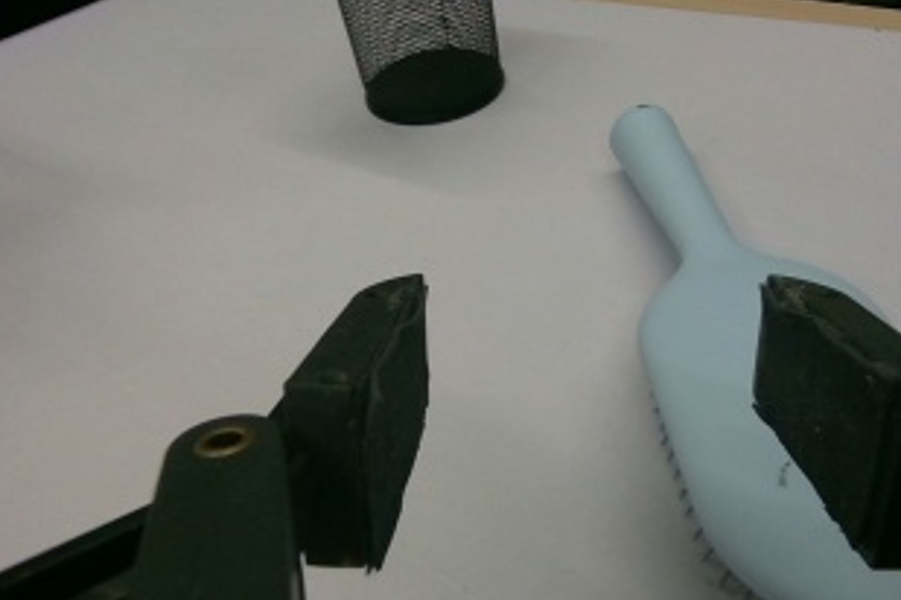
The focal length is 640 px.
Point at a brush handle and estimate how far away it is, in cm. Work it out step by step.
Position in the image: (648, 147)
Opposite edges: (649, 204), (698, 173)
Size in pixels = sqrt((698 - 649)^2 + (204 - 173)^2) = 58 px
True size ≈ 2.2 cm
Depth = focal length * true size / size in pixels = 640 * 2.2 / 58 = 24.3 cm
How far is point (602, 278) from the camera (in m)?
0.25
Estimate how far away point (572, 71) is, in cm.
38.0
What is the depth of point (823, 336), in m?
0.08
